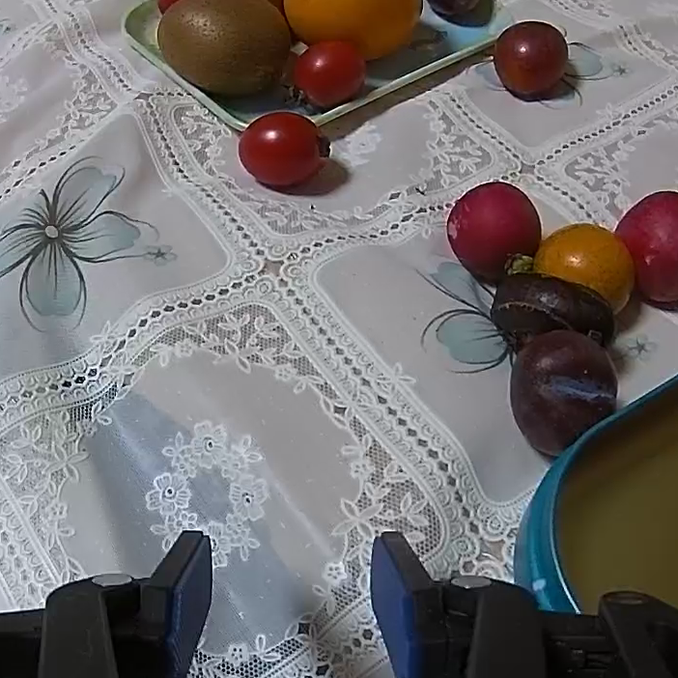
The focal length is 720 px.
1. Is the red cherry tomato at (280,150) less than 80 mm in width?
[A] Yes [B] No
A
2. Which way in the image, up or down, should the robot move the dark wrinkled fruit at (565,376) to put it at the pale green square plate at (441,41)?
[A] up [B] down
A
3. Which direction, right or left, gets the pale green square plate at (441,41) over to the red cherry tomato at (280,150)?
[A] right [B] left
B
